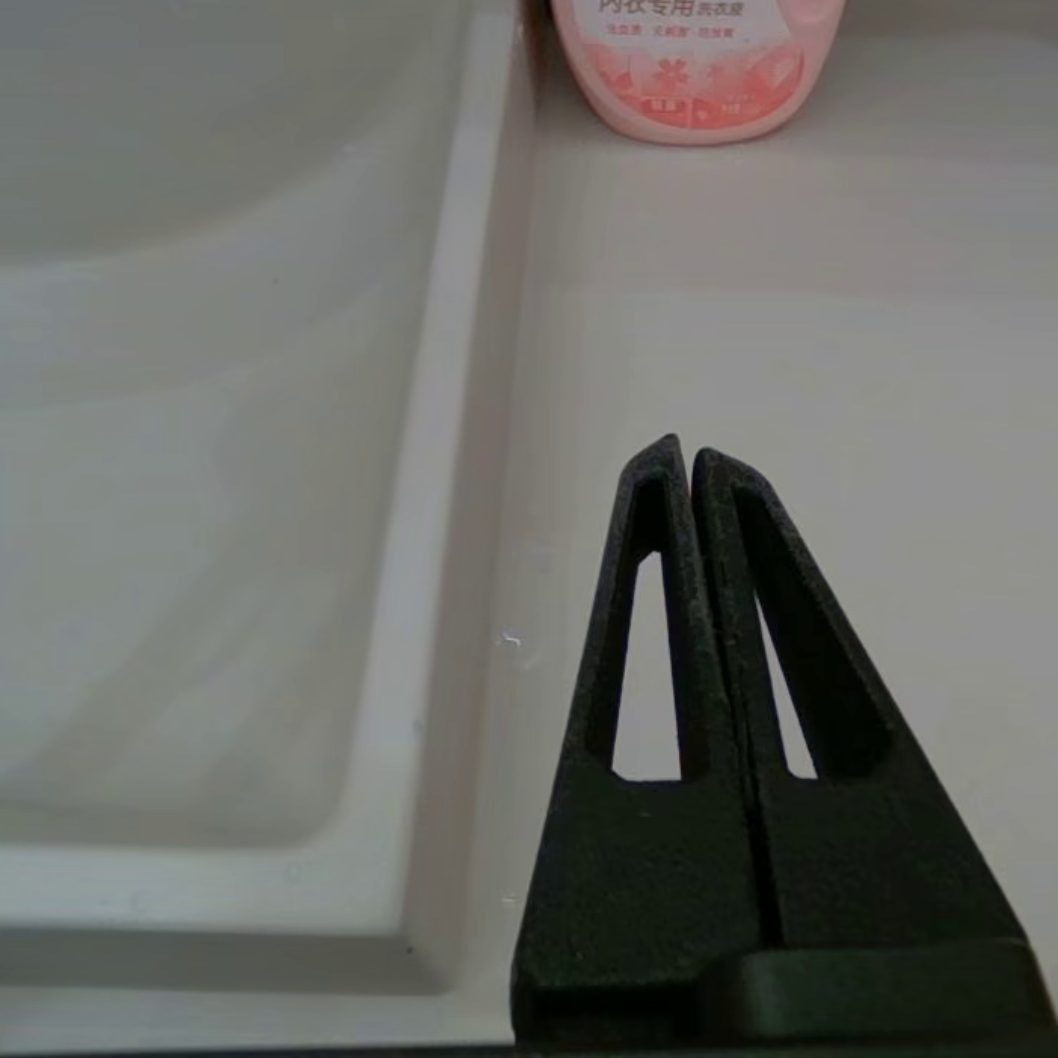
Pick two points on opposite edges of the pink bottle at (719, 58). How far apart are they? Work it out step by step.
Actual size ≈ 9.8 cm
Opposite edges: (566, 58), (826, 58)
Size in pixels = 826 - 566 = 260 px
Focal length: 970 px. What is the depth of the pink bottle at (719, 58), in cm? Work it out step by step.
Depth = focal length * actual size / size in pixels = 970 * 9.8 / 260 = 36.6 cm
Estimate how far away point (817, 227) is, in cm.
36.6
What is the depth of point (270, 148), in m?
0.39
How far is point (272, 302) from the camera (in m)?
0.39
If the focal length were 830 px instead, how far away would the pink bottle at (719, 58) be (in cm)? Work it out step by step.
Depth = focal length * actual size / size in pixels = 830 * 9.8 / 260 = 31.3 cm
